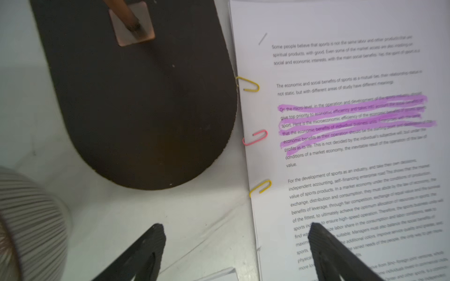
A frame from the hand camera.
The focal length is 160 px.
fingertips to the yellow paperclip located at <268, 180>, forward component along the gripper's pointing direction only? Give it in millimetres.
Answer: around 41mm
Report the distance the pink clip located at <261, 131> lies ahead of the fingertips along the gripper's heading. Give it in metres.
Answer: around 0.057m
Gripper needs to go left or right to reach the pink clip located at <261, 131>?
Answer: right
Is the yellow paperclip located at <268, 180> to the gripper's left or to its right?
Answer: right
